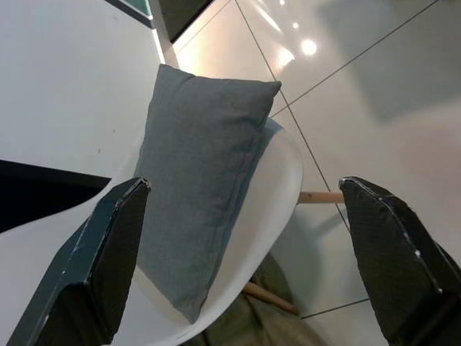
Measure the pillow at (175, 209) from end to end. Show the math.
Actual span ≈ 37.2 cm
Endpoints: (152, 281), (219, 79)
Apparent span = √((219 - 152)² + (281 - 79)²) = 213 px
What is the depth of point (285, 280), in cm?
93.4
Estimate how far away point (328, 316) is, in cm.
83.7
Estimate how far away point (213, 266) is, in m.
0.557
